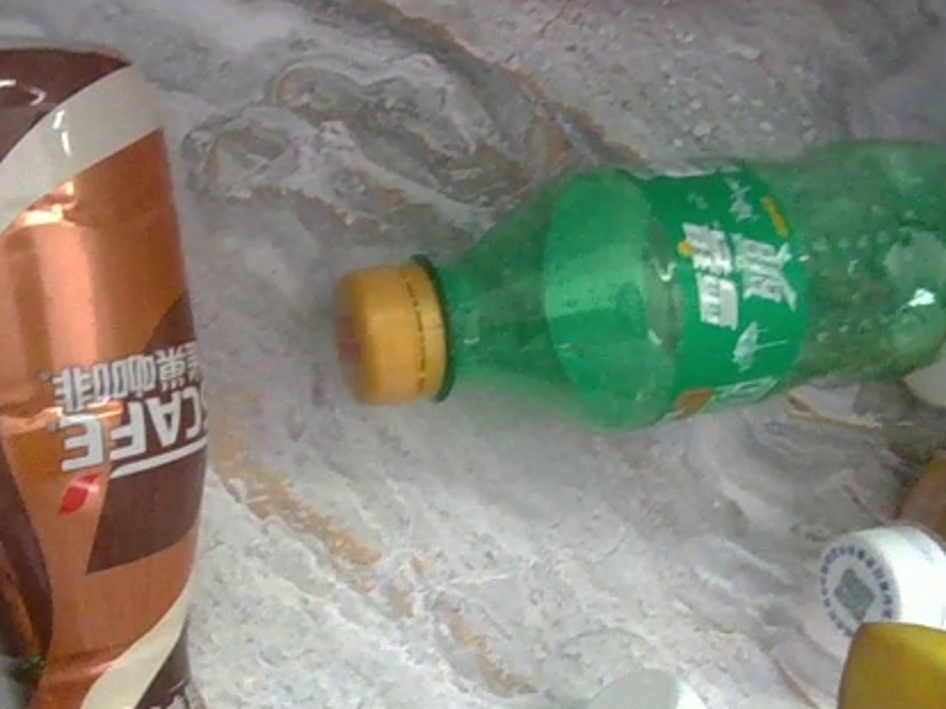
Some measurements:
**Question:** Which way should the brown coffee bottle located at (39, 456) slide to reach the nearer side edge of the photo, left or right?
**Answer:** left

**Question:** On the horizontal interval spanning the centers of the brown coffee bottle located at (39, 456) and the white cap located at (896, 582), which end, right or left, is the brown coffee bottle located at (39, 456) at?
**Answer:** left

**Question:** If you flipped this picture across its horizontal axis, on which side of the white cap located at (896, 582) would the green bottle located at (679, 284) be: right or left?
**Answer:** left

